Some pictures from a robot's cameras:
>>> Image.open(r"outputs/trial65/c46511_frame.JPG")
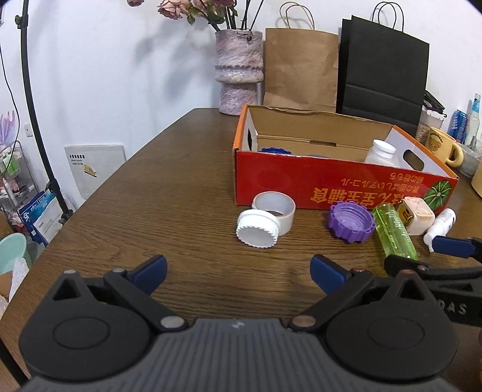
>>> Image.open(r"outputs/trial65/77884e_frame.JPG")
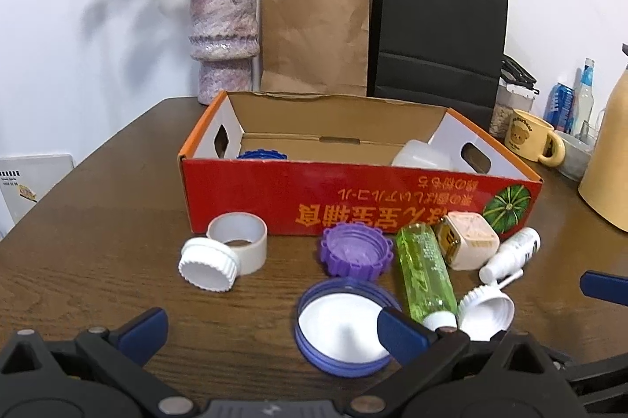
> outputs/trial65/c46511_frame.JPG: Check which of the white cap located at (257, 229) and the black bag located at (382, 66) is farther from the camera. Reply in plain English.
The black bag is further.
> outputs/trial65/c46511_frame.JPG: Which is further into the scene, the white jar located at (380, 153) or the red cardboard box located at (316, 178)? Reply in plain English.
That's the white jar.
